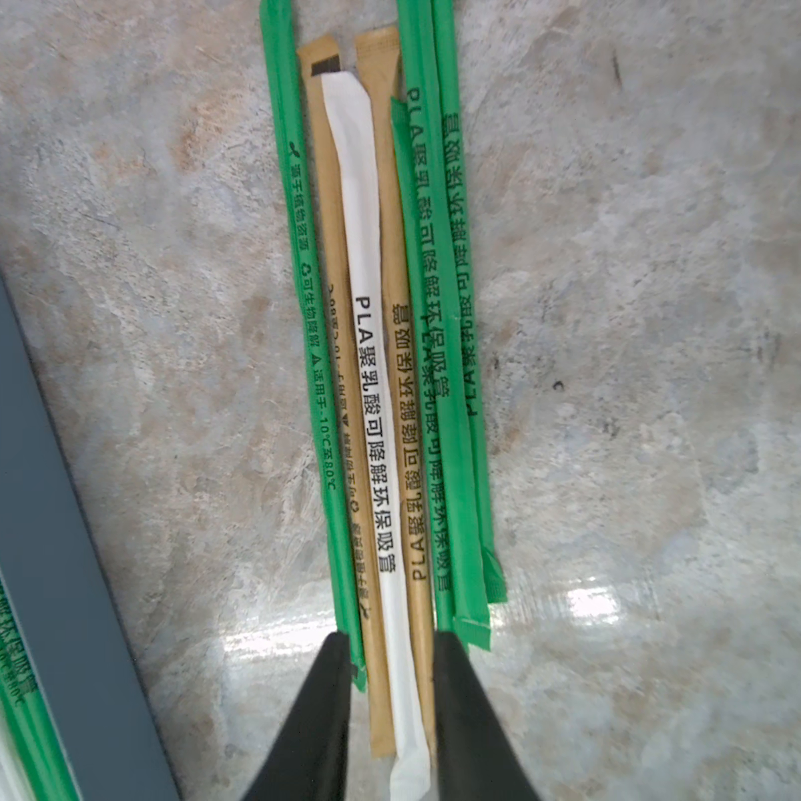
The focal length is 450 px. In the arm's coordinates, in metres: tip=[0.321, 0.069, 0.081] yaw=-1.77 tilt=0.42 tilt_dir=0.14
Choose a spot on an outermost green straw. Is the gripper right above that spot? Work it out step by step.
Outermost green straw: at (492, 574)
Where the gripper would land: (438, 543)
Error right in the image ≈ 0.019 m
Error up in the image ≈ -0.010 m
Image right, in the arm's axes = (cos(yaw), sin(yaw)) = (cos(-1.77), sin(-1.77)) = (-0.198, -0.980)
Image up, in the arm's axes = (-sin(yaw), cos(yaw)) = (0.980, -0.198)
Move = error right × image right + error up × image up = 0.019 × (-0.198, -0.980) + (-0.010) × (0.980, -0.198) = (-0.014, -0.017) m
New position = tip + move = (0.321, 0.069) + (-0.014, -0.017) = (0.307, 0.052) m
Length of the move = √((-0.014)² + (-0.017)²) = 0.022 m
Lined up (within 0.02 m)? 0.022 ≥ 0.02, so no
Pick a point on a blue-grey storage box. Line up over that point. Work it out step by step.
Blue-grey storage box: at (57, 602)
Where the gripper would land: (438, 543)
Error right in the image ≈ -0.130 m
Error up in the image ≈ -0.021 m
Image right, in the arm's axes = (cos(yaw), sin(yaw)) = (cos(-1.77), sin(-1.77)) = (-0.198, -0.980)
Image up, in the arm's axes = (-sin(yaw), cos(yaw)) = (0.980, -0.198)
Move = error right × image right + error up × image up = -0.130 × (-0.198, -0.980) + (-0.021) × (0.980, -0.198) = (0.005, 0.132) m
New position = tip + move = (0.321, 0.069) + (0.005, 0.132) = (0.326, 0.201) m
Length of the move = √(0.005² + 0.132²) = 0.132 m
Lined up before moving (within 0.02 m)? 0.132 ≥ 0.02, so no
